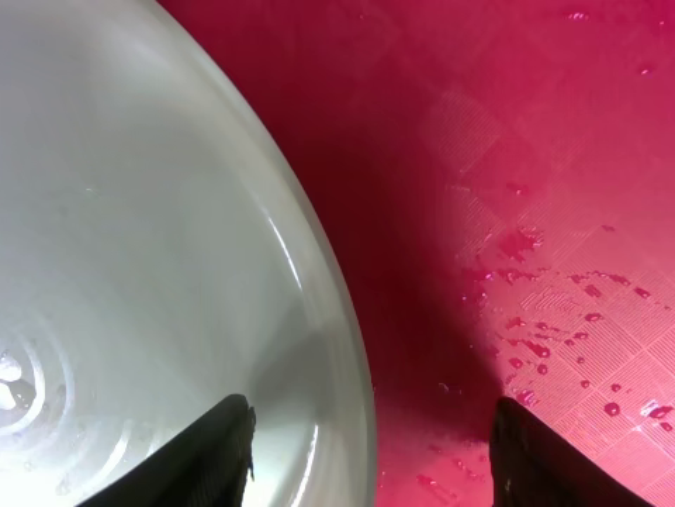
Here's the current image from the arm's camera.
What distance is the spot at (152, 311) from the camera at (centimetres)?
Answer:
approx. 10.1 cm
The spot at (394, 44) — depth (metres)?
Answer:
approx. 0.080 m
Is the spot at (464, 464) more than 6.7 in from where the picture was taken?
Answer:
no
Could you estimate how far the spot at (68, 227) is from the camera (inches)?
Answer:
approx. 3.9 in
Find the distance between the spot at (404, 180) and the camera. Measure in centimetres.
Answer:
approx. 8.5 cm
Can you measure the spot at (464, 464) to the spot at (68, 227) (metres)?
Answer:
approx. 0.099 m
